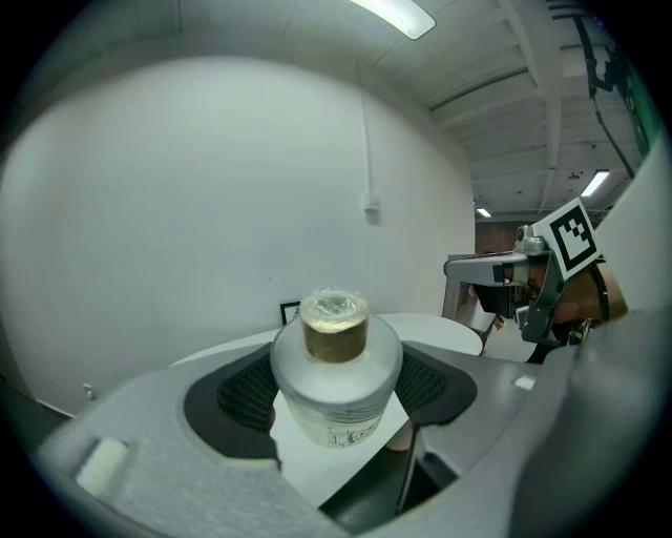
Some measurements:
the spot at <259, 370>/the spot at <364, 261> closer to camera:
spot at <259, 370>
the spot at <272, 298> camera distance (inches):
25
the spot at <452, 163> z distance from camera (inches):
54
